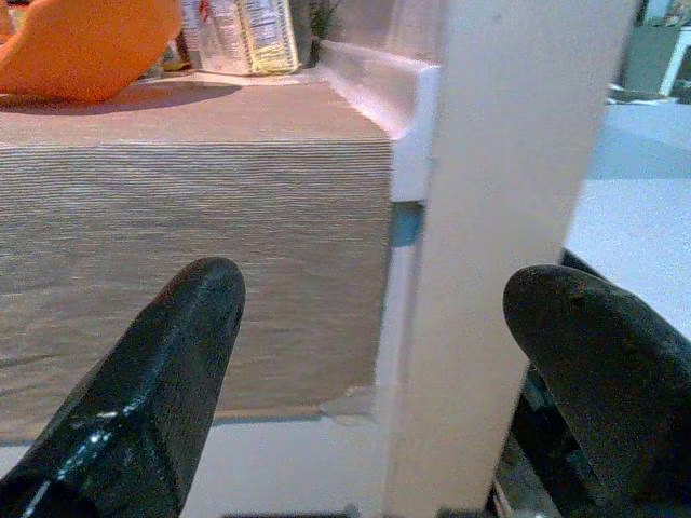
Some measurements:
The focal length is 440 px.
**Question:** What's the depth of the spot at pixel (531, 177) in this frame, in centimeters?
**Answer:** 24.3 centimeters

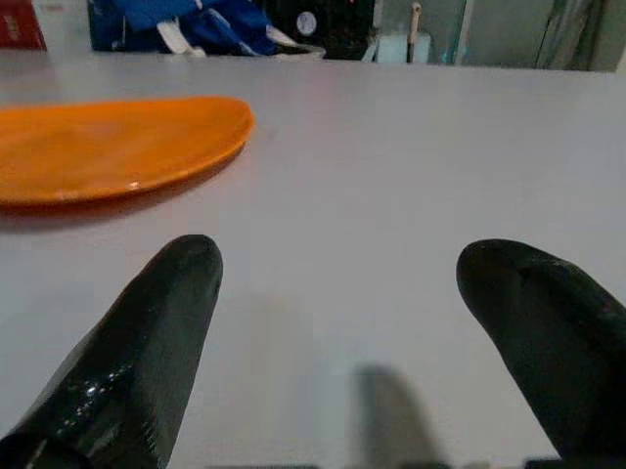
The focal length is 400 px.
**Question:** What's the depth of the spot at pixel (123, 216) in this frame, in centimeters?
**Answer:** 21.2 centimeters

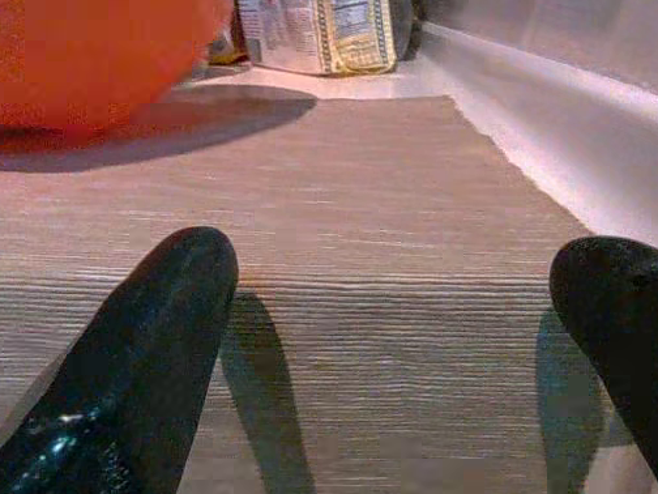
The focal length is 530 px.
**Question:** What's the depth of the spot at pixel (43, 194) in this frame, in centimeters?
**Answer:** 17.4 centimeters

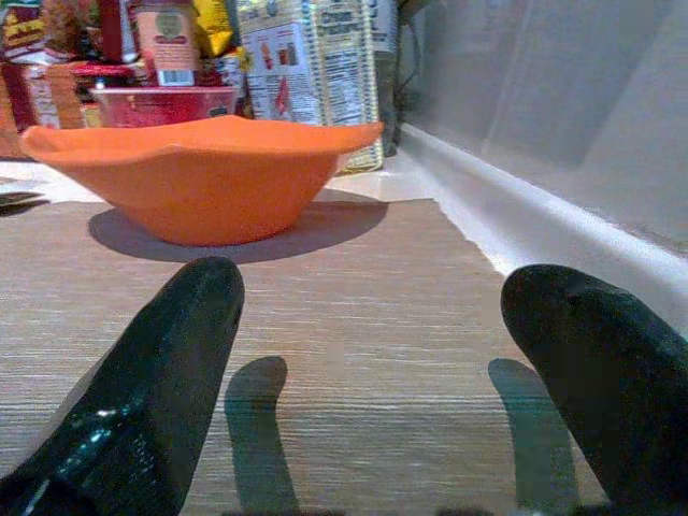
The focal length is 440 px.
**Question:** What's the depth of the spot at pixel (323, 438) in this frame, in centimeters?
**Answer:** 12.1 centimeters

